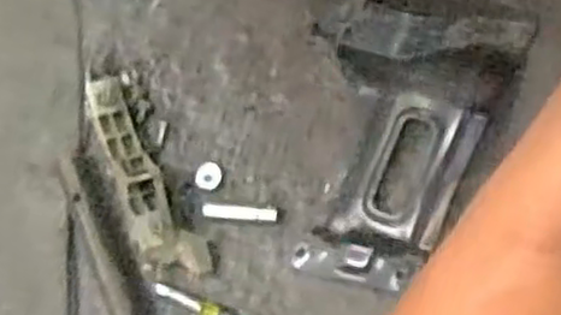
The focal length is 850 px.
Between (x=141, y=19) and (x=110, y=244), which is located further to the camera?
(x=141, y=19)

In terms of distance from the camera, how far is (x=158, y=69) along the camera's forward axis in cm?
80.9

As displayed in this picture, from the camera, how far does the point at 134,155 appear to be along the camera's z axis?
2.522 feet

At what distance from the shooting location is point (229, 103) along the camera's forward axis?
796mm

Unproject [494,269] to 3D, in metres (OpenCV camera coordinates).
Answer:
(0.067, 0.036, 0.264)

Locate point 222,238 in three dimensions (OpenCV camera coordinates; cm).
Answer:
(-5.0, 7.1, 75.1)

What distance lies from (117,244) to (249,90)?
0.607 ft

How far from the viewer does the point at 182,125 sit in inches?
31.14

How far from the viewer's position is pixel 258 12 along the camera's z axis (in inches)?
32.43

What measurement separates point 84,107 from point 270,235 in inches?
7.90

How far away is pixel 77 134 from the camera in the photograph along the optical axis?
0.807 m

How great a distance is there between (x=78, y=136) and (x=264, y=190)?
17.5 cm

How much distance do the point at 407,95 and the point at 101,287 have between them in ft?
1.007

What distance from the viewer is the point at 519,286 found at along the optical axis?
262 millimetres

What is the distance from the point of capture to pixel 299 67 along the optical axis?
80.1 centimetres

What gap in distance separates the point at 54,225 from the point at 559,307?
591 millimetres

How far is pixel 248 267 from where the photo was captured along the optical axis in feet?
2.462

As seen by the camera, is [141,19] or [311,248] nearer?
[311,248]

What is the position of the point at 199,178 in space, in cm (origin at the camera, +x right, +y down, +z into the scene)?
(-7.1, 1.9, 76.6)

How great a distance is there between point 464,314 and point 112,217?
1.719 ft
